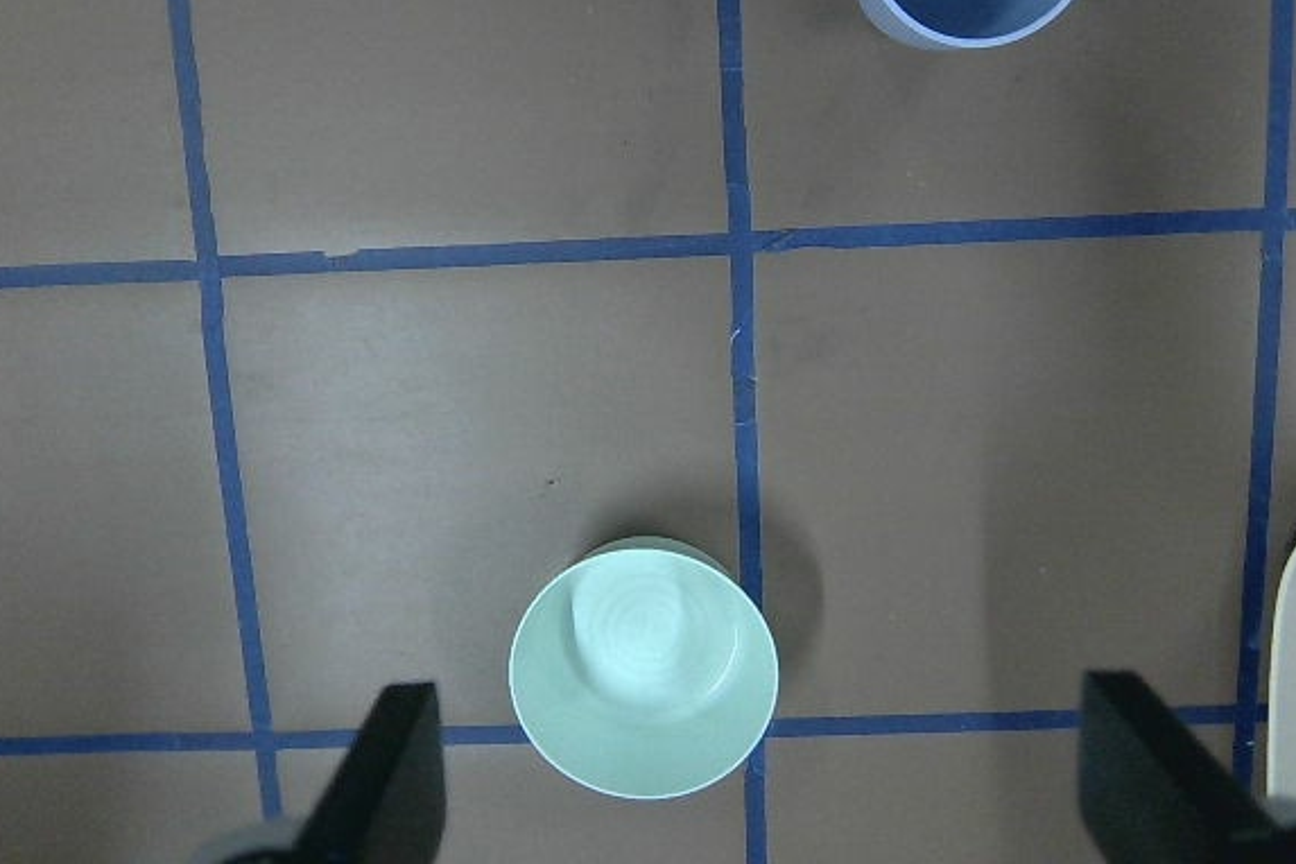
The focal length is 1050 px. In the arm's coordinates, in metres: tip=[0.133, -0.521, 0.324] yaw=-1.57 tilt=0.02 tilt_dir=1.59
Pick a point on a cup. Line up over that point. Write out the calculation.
Cup: pixel (643, 659)
Going straight down, the gripper lands at: (725, 375)
Error right in the picture ≈ -0.042 m
Error up in the picture ≈ -0.139 m
Picture right, in the arm's axes = (cos(yaw), sin(yaw)) = (cos(-1.57), sin(-1.57)) = (0.001, -1.000)
Picture up, in the arm's axes = (-sin(yaw), cos(yaw)) = (1.000, 0.001)
Move = error right · picture right + error up · picture up = -0.042 · (0.001, -1.000) + (-0.139) · (1.000, 0.001) = (-0.139, 0.042) m
New position = tip + move = (0.133, -0.521) + (-0.139, 0.042) = (-0.006, -0.479) m
Distance to move = √((-0.139)² + 0.042²) = 0.145 m
Lined up before the move (within 0.02 m)? 0.145 ≥ 0.02, so no
